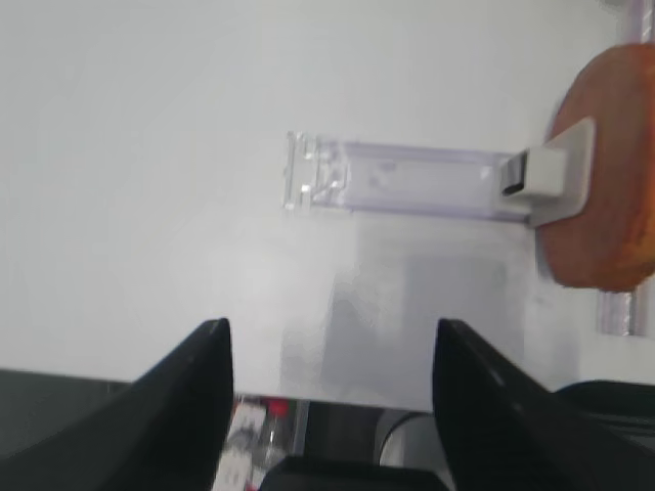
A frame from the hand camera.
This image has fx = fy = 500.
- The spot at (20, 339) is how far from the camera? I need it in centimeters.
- 26.0 cm or so.
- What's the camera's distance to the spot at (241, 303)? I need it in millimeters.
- The depth is 256 mm.
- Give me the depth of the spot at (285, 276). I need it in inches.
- It's about 10.1 in away.
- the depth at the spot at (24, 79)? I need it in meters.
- The camera is 0.268 m from the spot at (24, 79).
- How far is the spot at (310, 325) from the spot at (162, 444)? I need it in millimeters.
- Around 180 mm.
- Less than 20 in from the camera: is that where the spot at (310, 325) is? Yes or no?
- Yes
